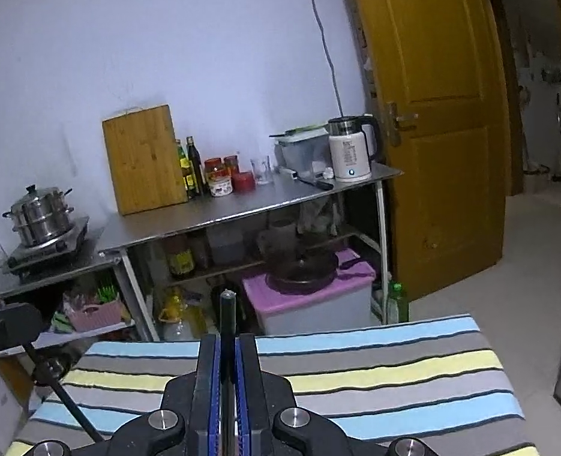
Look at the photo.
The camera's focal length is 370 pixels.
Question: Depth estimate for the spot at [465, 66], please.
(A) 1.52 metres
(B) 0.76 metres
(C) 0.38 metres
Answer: A

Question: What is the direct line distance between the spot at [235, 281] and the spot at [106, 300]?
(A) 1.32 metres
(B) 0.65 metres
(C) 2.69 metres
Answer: B

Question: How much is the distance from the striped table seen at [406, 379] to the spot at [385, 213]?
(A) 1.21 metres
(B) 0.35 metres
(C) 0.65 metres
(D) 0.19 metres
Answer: A

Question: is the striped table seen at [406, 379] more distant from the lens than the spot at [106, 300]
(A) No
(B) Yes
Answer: A

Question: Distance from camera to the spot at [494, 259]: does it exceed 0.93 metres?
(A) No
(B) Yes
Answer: B

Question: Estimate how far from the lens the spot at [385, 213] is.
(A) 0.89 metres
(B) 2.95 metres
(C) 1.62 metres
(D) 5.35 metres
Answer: C

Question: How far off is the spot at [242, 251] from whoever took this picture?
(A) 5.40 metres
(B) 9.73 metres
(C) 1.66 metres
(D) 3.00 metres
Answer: C

